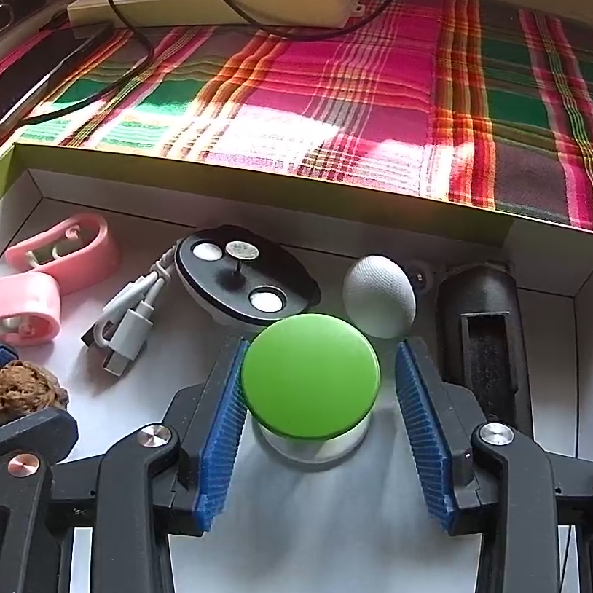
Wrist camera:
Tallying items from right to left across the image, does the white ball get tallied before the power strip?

yes

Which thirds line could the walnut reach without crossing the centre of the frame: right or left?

left

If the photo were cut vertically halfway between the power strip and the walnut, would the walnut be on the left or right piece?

left

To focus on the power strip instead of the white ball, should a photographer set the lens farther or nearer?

farther

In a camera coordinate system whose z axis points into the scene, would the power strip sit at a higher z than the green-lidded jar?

yes

